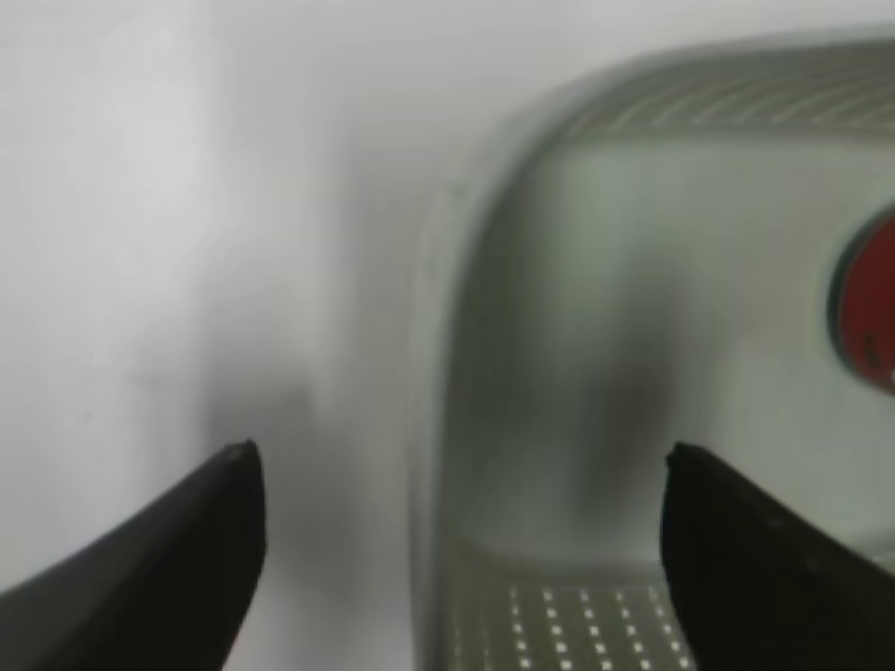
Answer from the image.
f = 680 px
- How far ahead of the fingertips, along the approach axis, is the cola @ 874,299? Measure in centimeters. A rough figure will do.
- 7 cm
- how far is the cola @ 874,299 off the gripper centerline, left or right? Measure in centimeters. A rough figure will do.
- right: 11 cm
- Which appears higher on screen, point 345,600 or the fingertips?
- the fingertips
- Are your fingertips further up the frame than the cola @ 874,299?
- no
